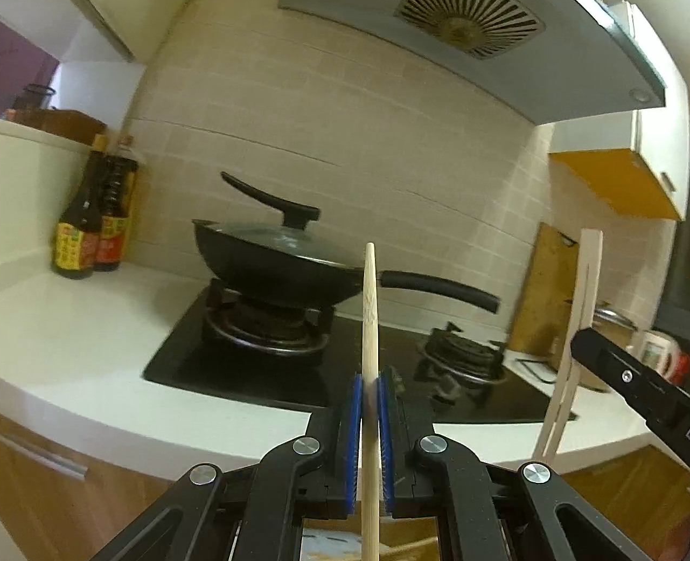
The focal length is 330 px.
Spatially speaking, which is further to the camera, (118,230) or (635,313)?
(635,313)

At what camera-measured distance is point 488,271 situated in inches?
38.02

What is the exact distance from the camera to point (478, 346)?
0.674 meters

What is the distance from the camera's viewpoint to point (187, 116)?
688 mm

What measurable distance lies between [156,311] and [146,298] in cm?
6.6

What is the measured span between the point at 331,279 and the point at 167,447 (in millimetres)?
295

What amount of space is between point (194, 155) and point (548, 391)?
1.022m

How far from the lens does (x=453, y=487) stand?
0.058 metres

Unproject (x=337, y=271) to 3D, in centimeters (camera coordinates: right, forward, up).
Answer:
(-1.0, 43.7, 1.2)

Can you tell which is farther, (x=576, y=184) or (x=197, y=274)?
(x=576, y=184)

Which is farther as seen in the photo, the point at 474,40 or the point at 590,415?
the point at 474,40

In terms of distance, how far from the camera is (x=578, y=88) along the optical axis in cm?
59.8

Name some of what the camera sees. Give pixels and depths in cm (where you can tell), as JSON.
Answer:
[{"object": "black wok", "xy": [275, 261], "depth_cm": 41.3}, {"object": "white counter", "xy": [65, 331]}, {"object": "wooden chopstick", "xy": [370, 331], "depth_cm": 14.1}]

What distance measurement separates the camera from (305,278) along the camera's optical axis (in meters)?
0.439

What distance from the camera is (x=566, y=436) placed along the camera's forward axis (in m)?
0.418

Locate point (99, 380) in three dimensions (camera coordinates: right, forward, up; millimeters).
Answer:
(-259, 264, -98)

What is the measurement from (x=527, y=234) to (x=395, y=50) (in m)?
0.715

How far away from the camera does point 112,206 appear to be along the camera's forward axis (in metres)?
0.558
